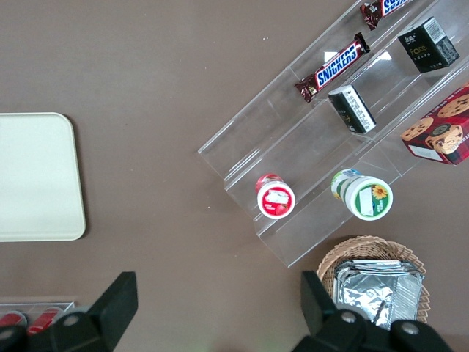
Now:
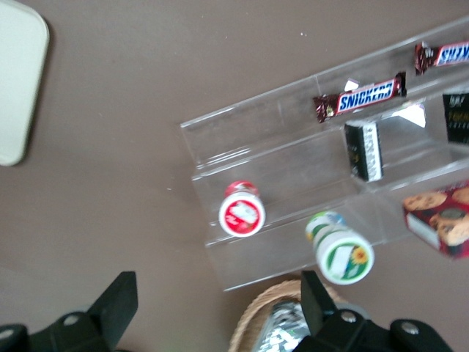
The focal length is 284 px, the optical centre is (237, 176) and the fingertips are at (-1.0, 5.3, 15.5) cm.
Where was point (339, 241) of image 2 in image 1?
[358, 186]
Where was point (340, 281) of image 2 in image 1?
[373, 218]
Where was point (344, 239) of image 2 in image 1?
[362, 183]
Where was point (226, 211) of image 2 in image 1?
[263, 201]
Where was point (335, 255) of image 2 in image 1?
[360, 199]
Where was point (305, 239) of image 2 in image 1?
[334, 199]
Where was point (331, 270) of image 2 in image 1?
[362, 212]
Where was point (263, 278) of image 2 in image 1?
[314, 245]
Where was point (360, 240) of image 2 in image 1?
[375, 180]
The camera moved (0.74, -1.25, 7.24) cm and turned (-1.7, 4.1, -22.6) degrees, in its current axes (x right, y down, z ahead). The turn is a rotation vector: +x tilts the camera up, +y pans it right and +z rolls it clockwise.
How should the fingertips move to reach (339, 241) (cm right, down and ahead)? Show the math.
In image 1: (358, 186)
Lens distortion: small
Without the rotation = (358, 186) rotated by (1.7, -4.1, 22.6) degrees = (324, 218)
Disparity in y = 218 − 241 = -23 px
Pixels from centre = 218 − 176 = 42 px
Depth = (focal length × move down − pixels from centre × move ahead) / disparity = (284 × (-1.25) − 42 × 7.24) / (-23) = (-355 − 304.08) / (-23) = -659.08 / (-23) = 28.7 cm
Right of the camera = (x − centre x) × depth / focal length = (339 − 237) × 28.7 / 284 = 10.3 cm
Down from the camera = (y − centre y) × depth / focal length = (241 − 176) × 28.7 / 284 = 6.6 cm
Offset = (right, down, depth) − fingertips = (10.3, 6.6, 28.7) − (-1.0, 5.3, 15.5) = (11.3, 1.3, 13.2) cm
Between the fingers? no
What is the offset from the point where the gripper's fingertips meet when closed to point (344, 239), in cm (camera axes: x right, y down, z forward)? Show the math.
In image 1: (362, 183)
Lens distortion: small
Without the rotation = (362, 183) rotated by (1.7, -4.1, 22.6) degrees = (328, 217)
Disparity in y = 217 − 239 = -22 px
Pixels from centre = 217 − 176 = 41 px
Depth = (focal length × move down − pixels from centre × move ahead) / disparity = (284 × (-1.25) − 41 × 7.24) / (-22) = (-355 − 296.84) / (-22) = -651.84 / (-22) = 29.6 cm
Right of the camera = (x − centre x) × depth / focal length = (344 − 237) × 29.6 / 284 = 11.2 cm
Down from the camera = (y − centre y) × depth / focal length = (239 − 176) × 29.6 / 284 = 6.6 cm
Offset = (right, down, depth) − fingertips = (11.2, 6.6, 29.6) − (-1.0, 5.3, 15.5) = (12.2, 1.3, 14.1) cm
Between the fingers? no
